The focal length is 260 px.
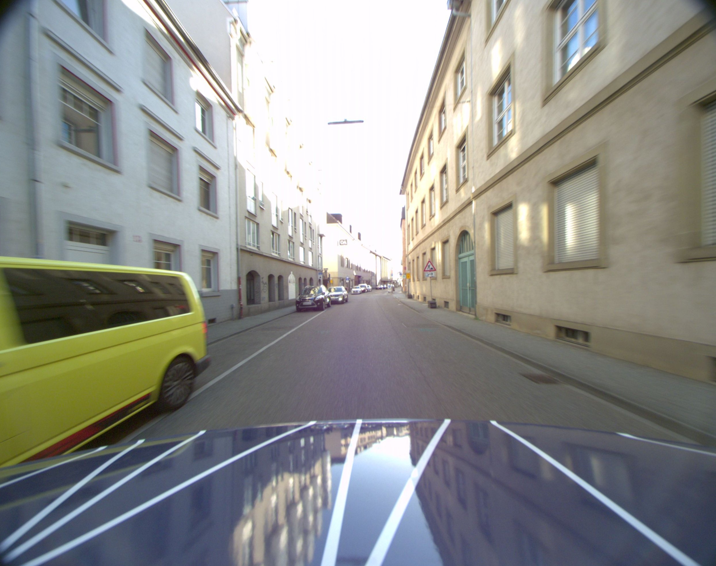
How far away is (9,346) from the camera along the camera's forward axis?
1.86 m

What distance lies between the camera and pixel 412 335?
8.81m

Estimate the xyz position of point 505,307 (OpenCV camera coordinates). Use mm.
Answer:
(4805, 811, 8418)

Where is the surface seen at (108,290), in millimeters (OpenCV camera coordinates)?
(-2643, 76, 2794)

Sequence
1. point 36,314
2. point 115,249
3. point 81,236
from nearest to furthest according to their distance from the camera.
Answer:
1. point 36,314
2. point 81,236
3. point 115,249

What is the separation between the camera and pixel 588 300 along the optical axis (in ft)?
17.5

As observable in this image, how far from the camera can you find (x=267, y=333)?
986cm

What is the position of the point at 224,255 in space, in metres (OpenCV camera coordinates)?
(-5.75, -1.19, 11.37)

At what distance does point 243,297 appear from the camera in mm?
13049

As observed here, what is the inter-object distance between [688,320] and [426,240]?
16579 mm

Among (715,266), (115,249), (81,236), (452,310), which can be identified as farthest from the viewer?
(452,310)

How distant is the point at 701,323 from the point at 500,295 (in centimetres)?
517

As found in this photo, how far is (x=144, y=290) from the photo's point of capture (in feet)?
10.8

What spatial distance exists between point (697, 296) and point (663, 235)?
0.99 m

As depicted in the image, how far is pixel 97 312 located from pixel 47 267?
13.8ft

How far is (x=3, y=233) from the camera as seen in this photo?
14.5 feet

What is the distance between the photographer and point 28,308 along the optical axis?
200cm

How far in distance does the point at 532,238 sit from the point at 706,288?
12.4 ft

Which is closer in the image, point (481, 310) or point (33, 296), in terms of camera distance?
point (33, 296)

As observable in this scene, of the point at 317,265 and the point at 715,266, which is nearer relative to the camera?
the point at 715,266

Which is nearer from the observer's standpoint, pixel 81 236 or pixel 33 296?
pixel 33 296

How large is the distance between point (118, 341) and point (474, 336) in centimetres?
808

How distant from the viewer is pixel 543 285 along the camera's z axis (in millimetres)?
6663
